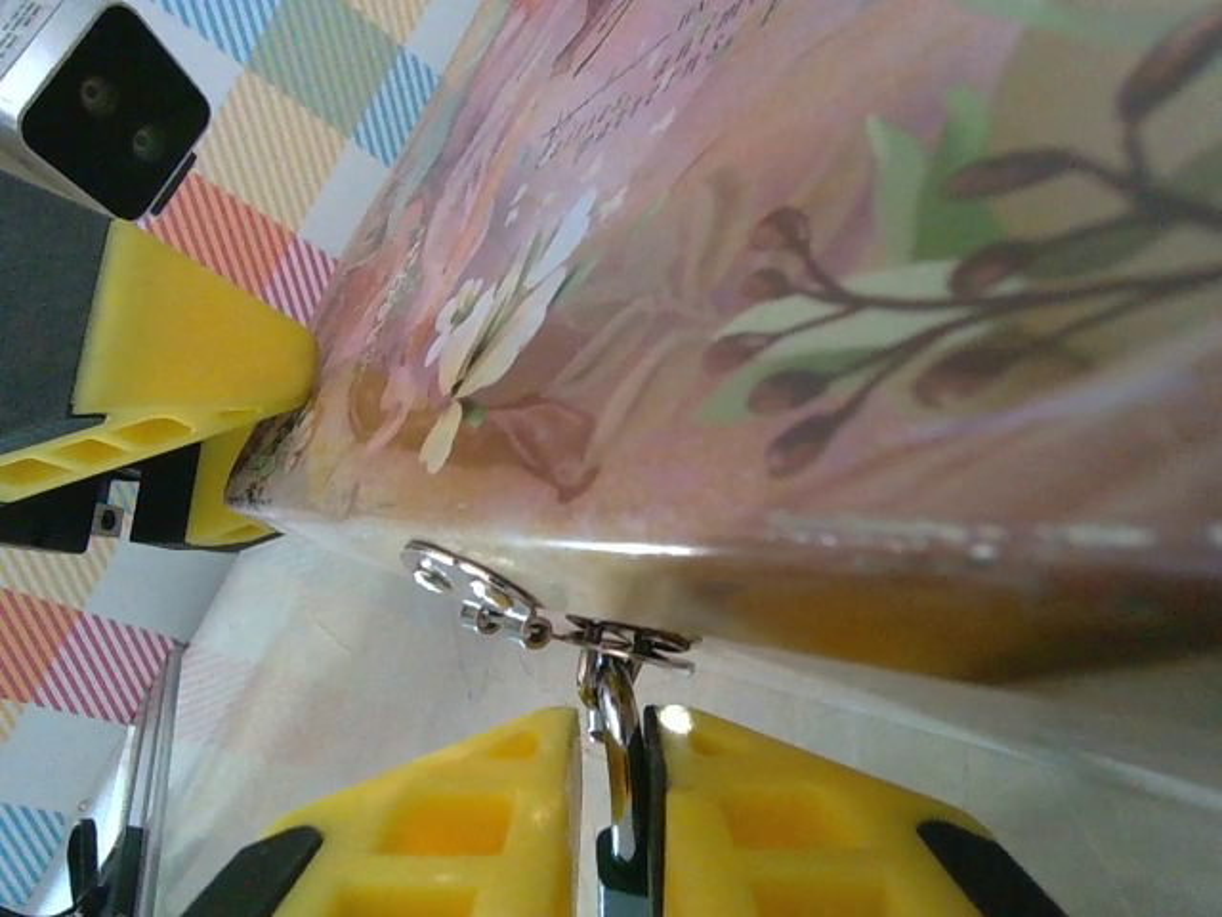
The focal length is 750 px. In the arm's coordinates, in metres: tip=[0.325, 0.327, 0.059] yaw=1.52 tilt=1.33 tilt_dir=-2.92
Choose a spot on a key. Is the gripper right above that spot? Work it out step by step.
Key: pixel (611, 711)
Going straight down, the gripper lands at: (837, 826)
Gap right in the picture ≈ 0.009 m (measured in the arm's xy plane; from this camera angle, the point appears left of the landing spot)
Gap up in the picture ≈ -0.002 m
Picture right, in the arm's axes = (cos(yaw), sin(yaw)) = (cos(1.52), sin(1.52)) = (0.051, 0.999)
Picture up, in the arm's axes = (-sin(yaw), cos(yaw)) = (-0.999, 0.051)
Move = gap right × picture right + gap up × picture up = 0.009 × (0.051, 0.999) + (-0.002) × (-0.999, 0.051) = (0.002, 0.009) m
Goal = tip + move = (0.325, 0.327) + (0.002, 0.009) = (0.327, 0.336) m
Distance to move = √(0.002² + 0.009²) = 0.009 m
Lined up (within 0.02 m)? 0.009 < 0.02, so yes
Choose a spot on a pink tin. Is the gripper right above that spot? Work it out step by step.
Pink tin: pixel (802, 289)
Going straight down, the gripper lands at: (837, 826)
Gap right in the picture ≈ 0.057 m (measured in the arm's xy plane; from this camera angle, the point appears left of the landing spot)
Gap up in the picture ≈ -0.002 m
Picture right, in the arm's axes = (cos(yaw), sin(yaw)) = (cos(1.52), sin(1.52)) = (0.051, 0.999)
Picture up, in the arm's axes = (-sin(yaw), cos(yaw)) = (-0.999, 0.051)
Move = gap right × picture right + gap up × picture up = 0.057 × (0.051, 0.999) + (-0.002) × (-0.999, 0.051) = (0.005, 0.057) m
Goal = tip + move = (0.325, 0.327) + (0.005, 0.057) = (0.330, 0.384) m
Distance to move = √(0.005² + 0.057²) = 0.057 m
Lined up (within 0.02 m)? 0.057 ≥ 0.02, so no
